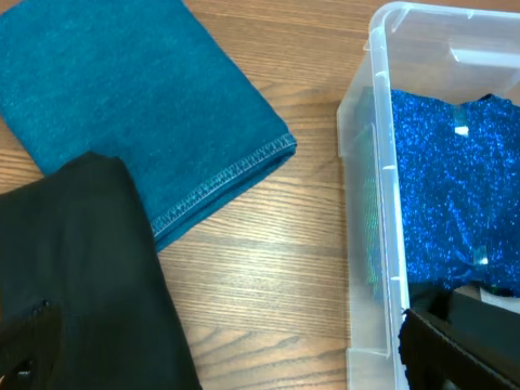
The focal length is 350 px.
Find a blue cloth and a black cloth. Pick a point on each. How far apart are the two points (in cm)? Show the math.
Blue cloth: at (106, 77), depth ≈ 35.2 cm
Black cloth: at (75, 259), depth ≈ 28.8 cm
Difference across the image ≈ 17.1 cm
Depth difference = 35.2 - 28.8 = 6.4 cm
Straight-line distance = √(difference across the image² + depth difference²) = √(17.1² + 6.4²) = 18.3 cm
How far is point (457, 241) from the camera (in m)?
0.337
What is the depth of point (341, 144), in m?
0.399
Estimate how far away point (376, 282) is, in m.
0.276
